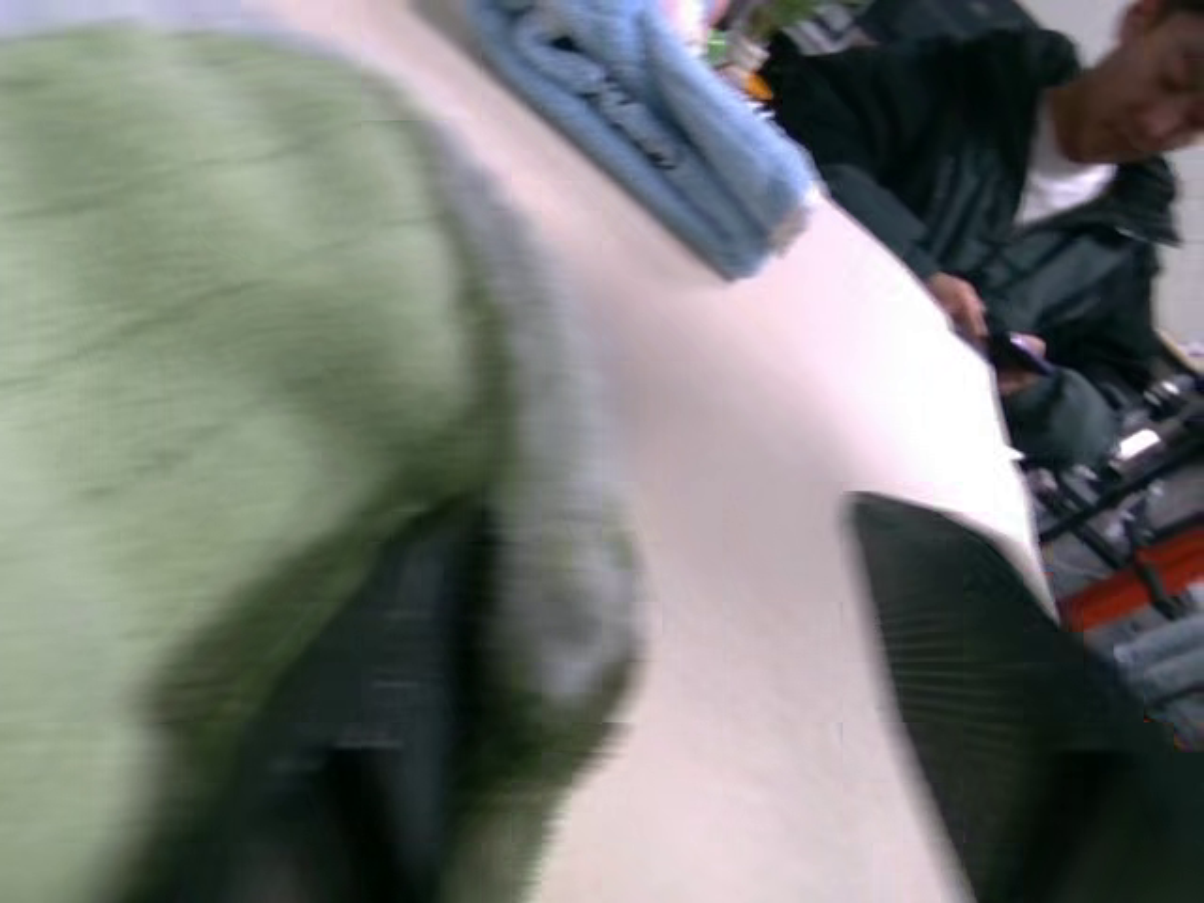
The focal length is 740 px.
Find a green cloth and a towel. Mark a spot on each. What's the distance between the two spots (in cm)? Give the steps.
Green cloth: pixel (249, 380), depth ≈ 9.6 cm
Towel: pixel (604, 66), depth ≈ 29.7 cm
Gap in the image plane ≈ 15.6 cm
Depth gap = 29.7 - 9.6 = 20.1 cm
Straight-line distance = √(gap in the image plane² + depth gap²) = √(15.6² + 20.1²) = 25.4 cm
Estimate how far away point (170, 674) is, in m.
0.079
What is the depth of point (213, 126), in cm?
10.3
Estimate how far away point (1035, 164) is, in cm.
93.2
